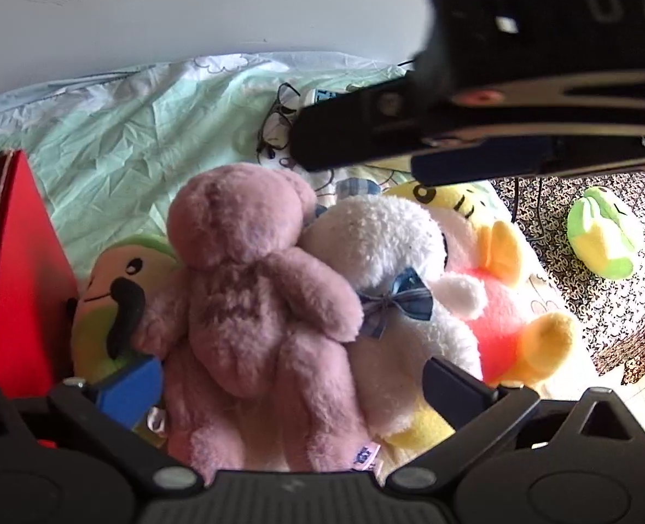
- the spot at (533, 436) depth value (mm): 84
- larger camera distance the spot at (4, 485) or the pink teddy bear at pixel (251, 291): pink teddy bear at pixel (251, 291)
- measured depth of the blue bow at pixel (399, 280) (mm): 187
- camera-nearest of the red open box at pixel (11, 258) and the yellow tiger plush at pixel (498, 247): red open box
